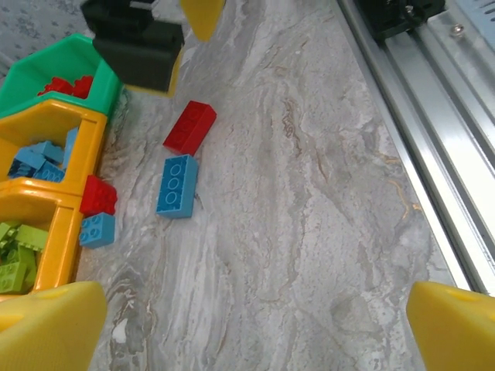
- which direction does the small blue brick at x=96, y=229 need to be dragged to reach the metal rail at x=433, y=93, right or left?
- right
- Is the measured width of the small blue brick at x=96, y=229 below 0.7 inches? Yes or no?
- no
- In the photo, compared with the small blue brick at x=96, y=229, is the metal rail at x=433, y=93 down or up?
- up
